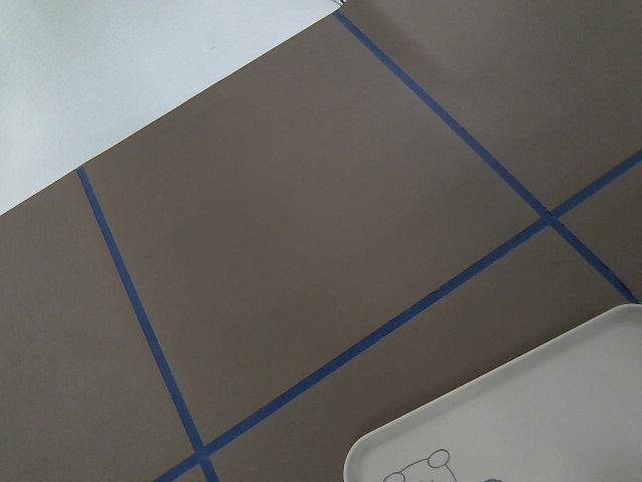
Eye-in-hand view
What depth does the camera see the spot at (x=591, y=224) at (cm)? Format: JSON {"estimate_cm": 44.8}
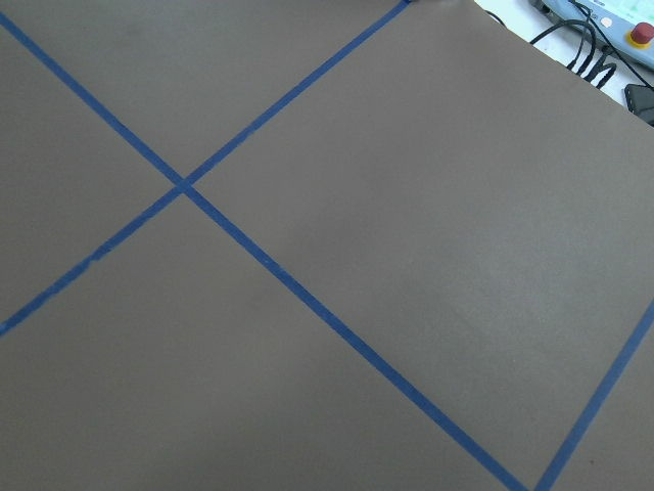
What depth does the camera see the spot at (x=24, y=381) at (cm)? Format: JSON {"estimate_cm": 36.2}
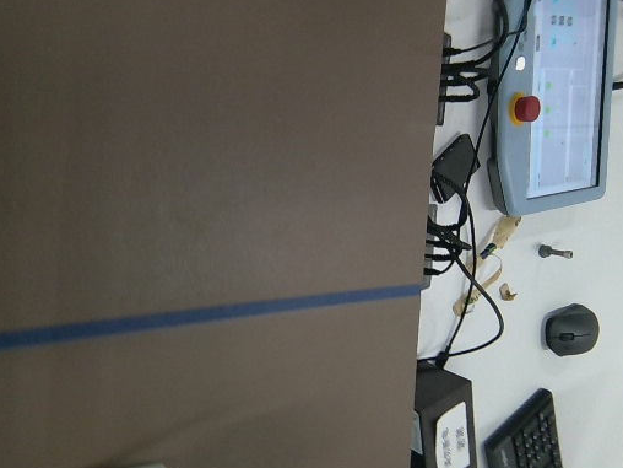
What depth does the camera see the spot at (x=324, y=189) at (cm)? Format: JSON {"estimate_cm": 41.5}
